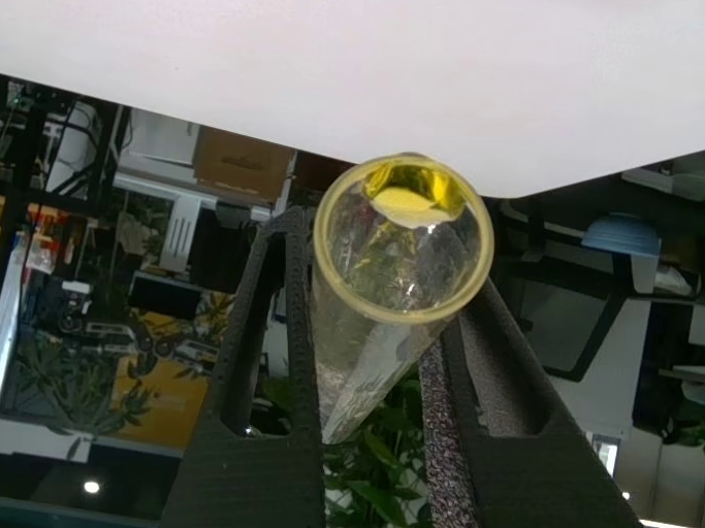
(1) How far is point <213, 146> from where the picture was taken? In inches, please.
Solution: It's roughly 92.5 in from the lens.
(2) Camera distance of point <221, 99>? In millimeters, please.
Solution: Roughly 395 mm from the viewpoint.
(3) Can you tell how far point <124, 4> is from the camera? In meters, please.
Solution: Depth: 0.283 m.
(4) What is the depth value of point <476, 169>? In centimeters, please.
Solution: Looks like 43.4 cm.
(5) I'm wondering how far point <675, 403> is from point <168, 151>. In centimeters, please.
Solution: Looks like 254.0 cm.
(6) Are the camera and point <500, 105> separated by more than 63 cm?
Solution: no
